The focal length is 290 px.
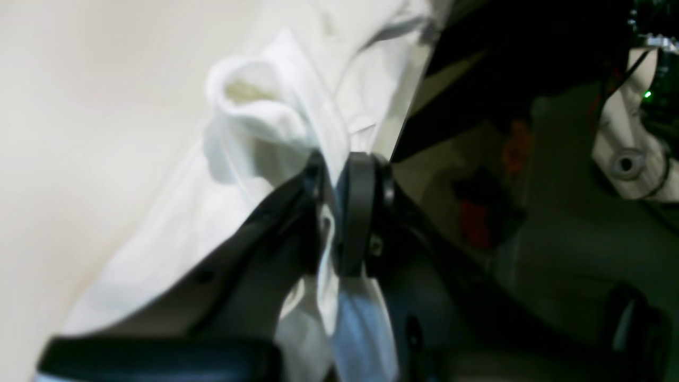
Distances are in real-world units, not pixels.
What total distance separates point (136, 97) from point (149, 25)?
5.1 cm

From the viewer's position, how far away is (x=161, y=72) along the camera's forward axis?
184 millimetres

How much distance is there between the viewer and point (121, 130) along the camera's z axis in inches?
6.64

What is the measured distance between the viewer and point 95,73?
166mm

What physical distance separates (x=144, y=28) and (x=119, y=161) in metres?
0.088

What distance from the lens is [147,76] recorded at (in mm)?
180

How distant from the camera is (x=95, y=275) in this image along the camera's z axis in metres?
0.153

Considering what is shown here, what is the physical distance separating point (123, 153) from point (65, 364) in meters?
0.168

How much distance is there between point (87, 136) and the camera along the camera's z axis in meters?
0.160

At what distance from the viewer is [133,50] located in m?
0.177

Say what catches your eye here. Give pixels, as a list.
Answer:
- t-shirt [276, 132]

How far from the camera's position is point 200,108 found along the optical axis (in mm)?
194

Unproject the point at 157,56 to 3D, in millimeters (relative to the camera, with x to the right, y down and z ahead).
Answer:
(-121, -89, 184)

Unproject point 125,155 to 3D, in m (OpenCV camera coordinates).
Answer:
(-0.130, -0.023, 0.168)
